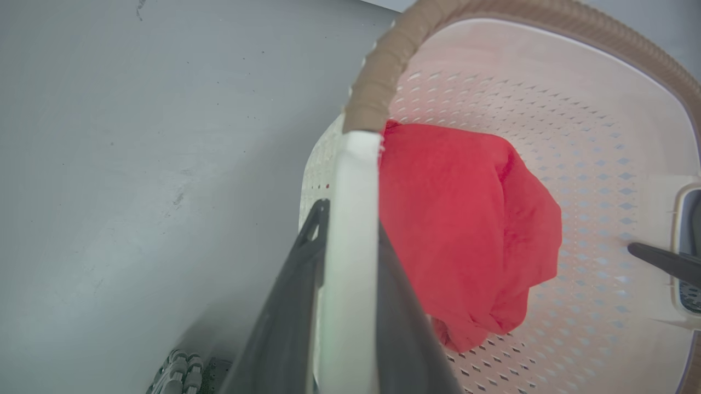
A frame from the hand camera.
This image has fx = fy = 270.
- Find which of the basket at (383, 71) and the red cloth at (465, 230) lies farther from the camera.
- Of the basket at (383, 71) and the red cloth at (465, 230), the one farther from the camera is the red cloth.
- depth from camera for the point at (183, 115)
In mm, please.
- The distance from the camera to the point at (183, 115) comes out to 242 mm.
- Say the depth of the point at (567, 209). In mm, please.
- The point at (567, 209) appears at a camera distance of 267 mm.
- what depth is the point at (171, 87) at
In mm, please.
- The range from the camera to the point at (171, 87) is 238 mm.
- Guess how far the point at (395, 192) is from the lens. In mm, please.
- Along the camera's viewing axis, the point at (395, 192) is 209 mm out.
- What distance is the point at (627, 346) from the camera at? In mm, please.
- The image puts the point at (627, 346) at a depth of 215 mm.
